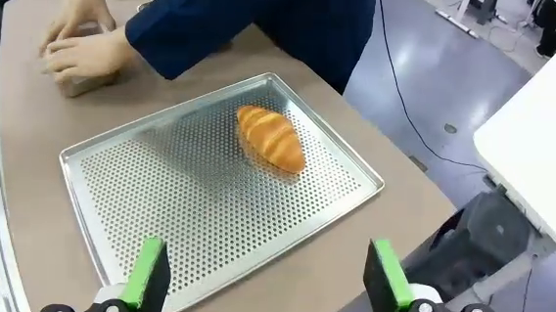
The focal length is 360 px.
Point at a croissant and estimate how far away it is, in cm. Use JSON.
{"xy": [271, 138], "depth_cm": 50.6}
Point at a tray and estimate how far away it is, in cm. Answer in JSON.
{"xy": [150, 199], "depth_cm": 47.2}
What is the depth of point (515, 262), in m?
0.683
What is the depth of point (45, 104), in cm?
57.6
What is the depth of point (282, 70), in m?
0.681
